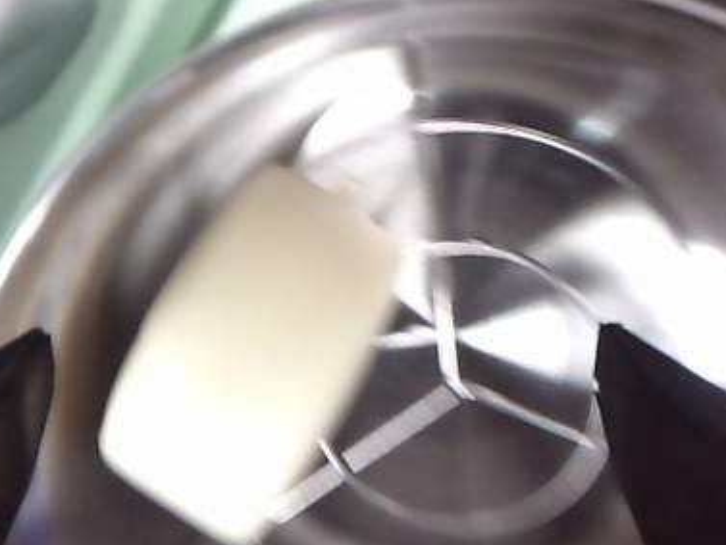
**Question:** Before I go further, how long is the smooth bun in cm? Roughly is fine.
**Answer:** 6 centimeters

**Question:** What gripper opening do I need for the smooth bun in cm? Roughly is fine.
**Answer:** 3 centimeters

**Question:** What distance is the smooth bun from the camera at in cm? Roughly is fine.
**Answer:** 13 centimeters

